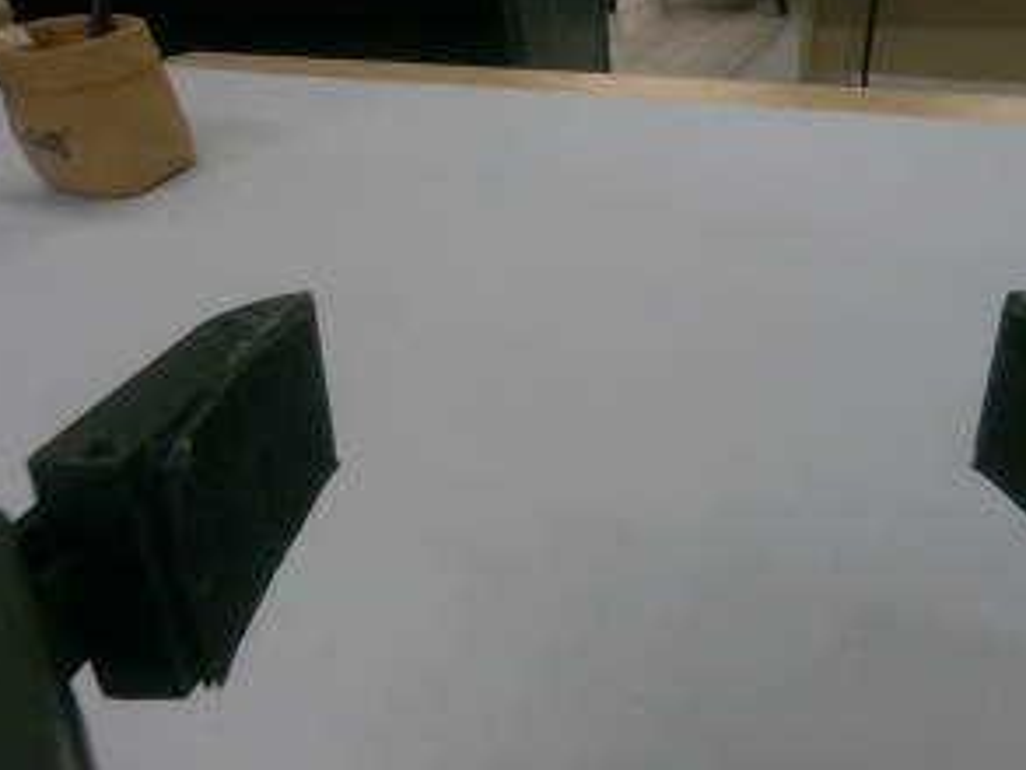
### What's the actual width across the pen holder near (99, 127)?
About 8.1 centimeters, judging by the image.

